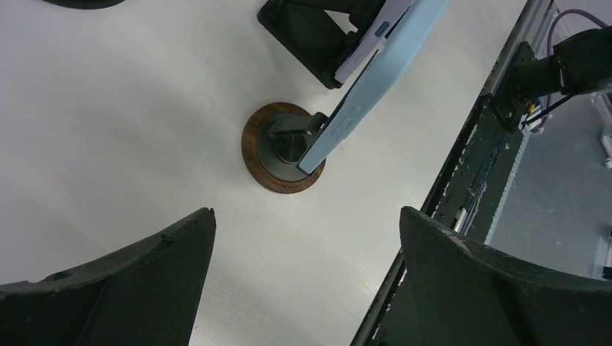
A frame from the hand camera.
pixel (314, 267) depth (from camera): 32.8cm
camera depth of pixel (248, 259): 29.5cm
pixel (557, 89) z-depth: 50.8cm
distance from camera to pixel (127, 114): 25.9cm
